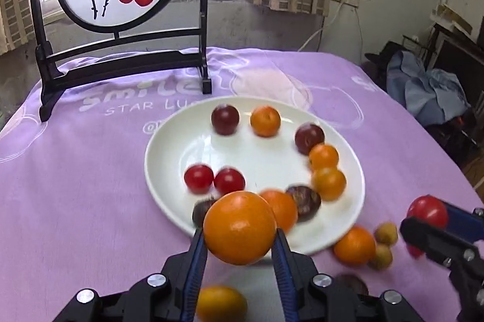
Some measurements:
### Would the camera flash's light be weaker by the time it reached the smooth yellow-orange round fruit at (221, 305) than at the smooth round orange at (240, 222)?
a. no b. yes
b.

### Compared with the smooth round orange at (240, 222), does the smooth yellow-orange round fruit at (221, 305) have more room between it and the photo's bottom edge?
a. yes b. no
b.

